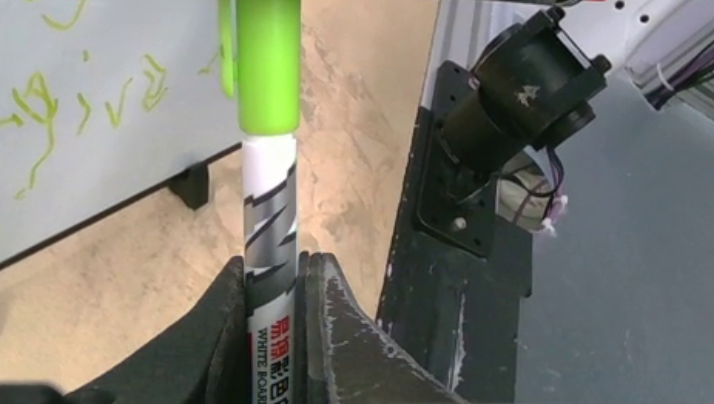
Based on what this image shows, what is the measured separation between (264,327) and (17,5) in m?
0.206

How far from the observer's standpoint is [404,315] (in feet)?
1.536

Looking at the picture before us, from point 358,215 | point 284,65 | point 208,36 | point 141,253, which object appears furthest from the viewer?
point 358,215

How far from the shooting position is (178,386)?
0.247ft

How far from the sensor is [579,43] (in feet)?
1.539

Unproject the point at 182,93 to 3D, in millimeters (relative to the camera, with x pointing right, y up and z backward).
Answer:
(-96, 60, -355)

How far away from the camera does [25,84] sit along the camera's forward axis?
0.268m

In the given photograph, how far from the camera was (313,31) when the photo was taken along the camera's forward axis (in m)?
0.570

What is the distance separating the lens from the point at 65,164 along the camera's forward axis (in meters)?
0.317

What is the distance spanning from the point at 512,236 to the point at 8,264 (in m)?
0.381

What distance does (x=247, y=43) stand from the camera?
109mm

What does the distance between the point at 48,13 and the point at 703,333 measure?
23.98 inches

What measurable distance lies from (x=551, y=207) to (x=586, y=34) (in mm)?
178

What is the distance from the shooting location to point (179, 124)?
1.213 ft

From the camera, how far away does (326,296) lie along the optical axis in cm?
11.2

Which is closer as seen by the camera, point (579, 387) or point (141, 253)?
point (141, 253)

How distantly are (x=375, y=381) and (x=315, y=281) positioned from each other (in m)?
0.042

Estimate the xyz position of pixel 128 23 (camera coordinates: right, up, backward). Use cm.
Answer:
(-10.5, 8.2, -29.3)

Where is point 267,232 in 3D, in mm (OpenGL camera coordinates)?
(-16, -5, -118)

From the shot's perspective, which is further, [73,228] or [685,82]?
[685,82]

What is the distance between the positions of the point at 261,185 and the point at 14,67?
0.195m

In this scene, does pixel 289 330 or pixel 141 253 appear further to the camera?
pixel 141 253

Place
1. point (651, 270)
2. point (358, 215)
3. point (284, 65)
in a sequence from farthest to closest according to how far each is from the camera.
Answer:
point (651, 270)
point (358, 215)
point (284, 65)
